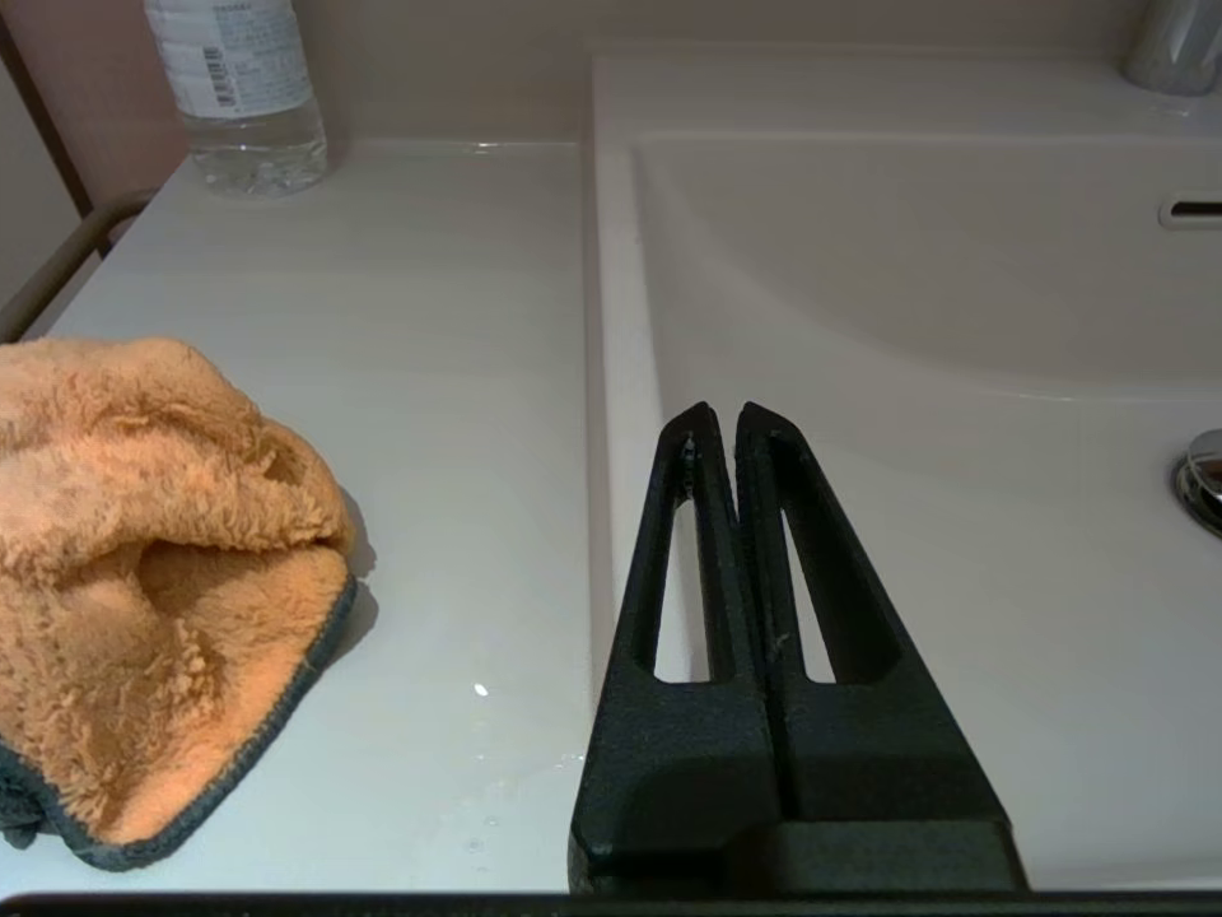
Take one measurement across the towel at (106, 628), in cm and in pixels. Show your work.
Real size ≈ 12.5 cm
Endpoints: (35, 831), (203, 357)
Size in the image = √((203 - 35)² + (831 - 357)²) = 503 px
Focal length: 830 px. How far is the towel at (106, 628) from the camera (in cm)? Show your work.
Depth = focal length · real size / size in the image = 830 · 12.5 / 503 = 20.6 cm
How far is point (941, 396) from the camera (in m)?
0.42
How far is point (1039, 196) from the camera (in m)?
0.38
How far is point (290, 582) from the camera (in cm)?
23.5
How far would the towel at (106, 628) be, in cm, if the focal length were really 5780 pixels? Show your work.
Depth = focal length · real size / size in the image = 5780 · 12.5 / 503 = 143.6 cm
